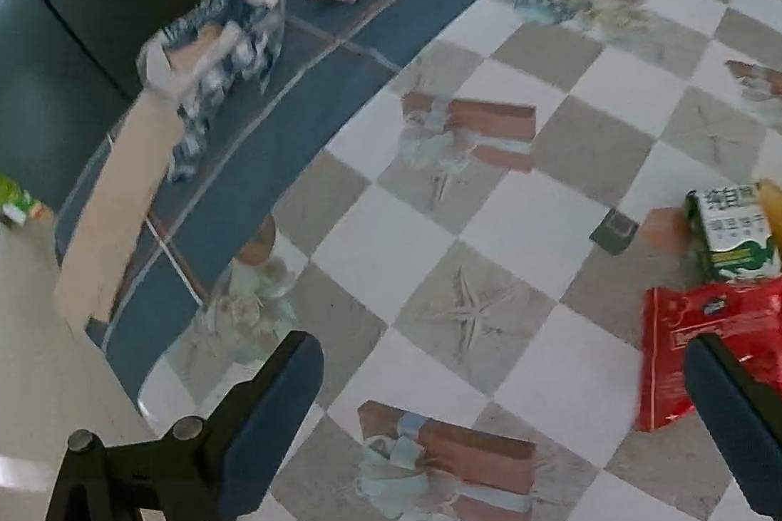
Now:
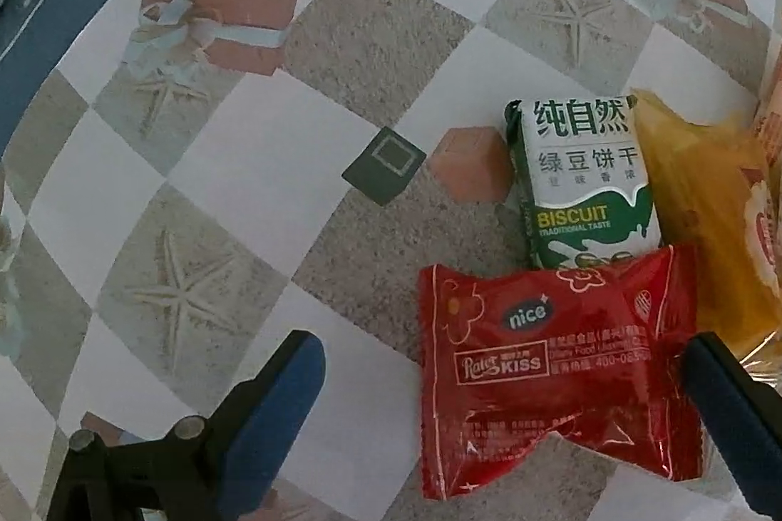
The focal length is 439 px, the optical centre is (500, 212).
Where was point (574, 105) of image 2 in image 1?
[726, 191]
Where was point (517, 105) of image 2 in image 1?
[693, 193]
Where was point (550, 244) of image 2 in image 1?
[720, 271]
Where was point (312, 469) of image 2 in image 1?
[565, 425]
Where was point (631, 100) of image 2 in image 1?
[758, 186]
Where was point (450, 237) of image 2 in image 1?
[657, 274]
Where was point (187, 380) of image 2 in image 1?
[476, 370]
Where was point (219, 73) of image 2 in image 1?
[488, 168]
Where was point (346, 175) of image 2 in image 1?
[591, 238]
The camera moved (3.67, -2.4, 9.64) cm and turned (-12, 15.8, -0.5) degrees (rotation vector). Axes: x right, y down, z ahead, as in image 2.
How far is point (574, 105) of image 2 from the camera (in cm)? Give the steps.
Same point in image 1: (726, 191)
Lens distortion: too large to triangulate
Depth by eye ≈ 14.1 cm
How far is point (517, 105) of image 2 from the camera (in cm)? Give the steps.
Same point in image 1: (693, 193)
Lens distortion: too large to triangulate
Depth by eye ≈ 14.0 cm
